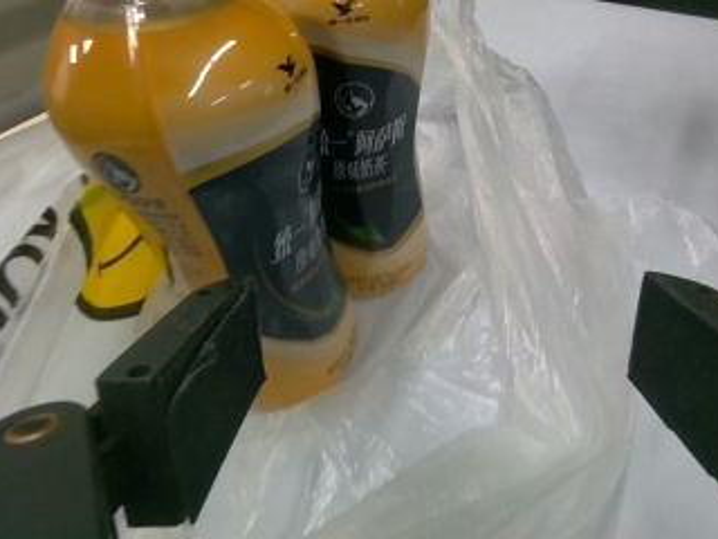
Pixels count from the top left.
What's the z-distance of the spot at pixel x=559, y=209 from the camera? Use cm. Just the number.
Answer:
25.6
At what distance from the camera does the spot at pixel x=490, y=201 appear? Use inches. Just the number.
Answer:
10.4
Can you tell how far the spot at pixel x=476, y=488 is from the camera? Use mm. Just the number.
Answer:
168
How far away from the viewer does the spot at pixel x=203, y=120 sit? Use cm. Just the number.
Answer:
10.4
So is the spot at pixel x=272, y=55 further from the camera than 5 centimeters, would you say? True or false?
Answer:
True
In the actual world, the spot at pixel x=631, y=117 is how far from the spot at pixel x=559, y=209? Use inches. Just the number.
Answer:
4.4
